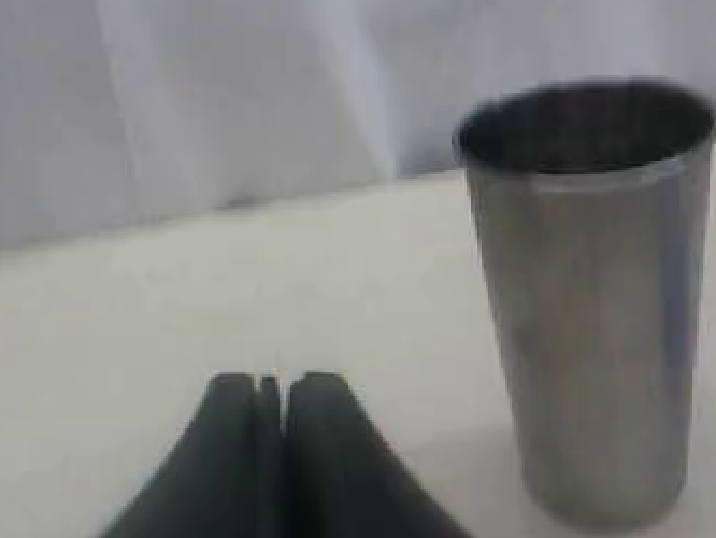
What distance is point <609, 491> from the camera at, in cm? 40.3 cm.
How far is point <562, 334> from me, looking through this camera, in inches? 14.6 in.
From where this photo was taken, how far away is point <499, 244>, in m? 0.362 m.
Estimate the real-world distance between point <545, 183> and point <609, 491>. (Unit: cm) 13.1 cm.
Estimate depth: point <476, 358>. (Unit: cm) 50.6 cm.
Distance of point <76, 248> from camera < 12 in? No.
